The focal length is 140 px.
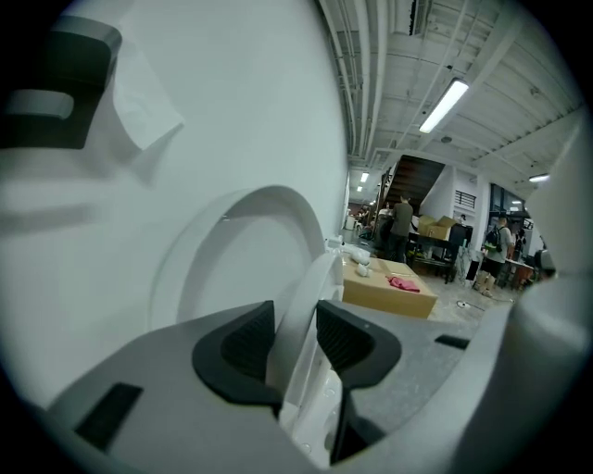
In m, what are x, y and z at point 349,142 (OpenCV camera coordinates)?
(1.158, -1.964, 2.517)

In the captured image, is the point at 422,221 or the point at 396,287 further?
the point at 422,221

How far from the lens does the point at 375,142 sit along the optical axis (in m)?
2.646

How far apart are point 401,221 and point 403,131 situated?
6.161 ft

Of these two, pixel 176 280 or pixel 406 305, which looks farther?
pixel 406 305

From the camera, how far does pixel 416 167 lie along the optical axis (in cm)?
285.4

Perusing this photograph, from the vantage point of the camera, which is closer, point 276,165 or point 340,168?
point 276,165

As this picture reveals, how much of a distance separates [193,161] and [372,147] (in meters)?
3.829

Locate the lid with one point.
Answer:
(249, 214)

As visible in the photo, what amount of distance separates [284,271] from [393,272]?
0.867 metres

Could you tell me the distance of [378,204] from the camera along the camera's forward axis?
161.26 inches

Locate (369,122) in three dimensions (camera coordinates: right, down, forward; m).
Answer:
(1.224, -1.854, 1.768)

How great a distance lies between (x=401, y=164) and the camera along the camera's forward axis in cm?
298.1

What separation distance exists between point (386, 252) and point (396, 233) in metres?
0.446

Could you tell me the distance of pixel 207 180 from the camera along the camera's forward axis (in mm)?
238

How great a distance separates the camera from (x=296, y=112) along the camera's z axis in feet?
1.527

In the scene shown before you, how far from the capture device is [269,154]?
39.2 centimetres

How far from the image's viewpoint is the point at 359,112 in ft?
5.335
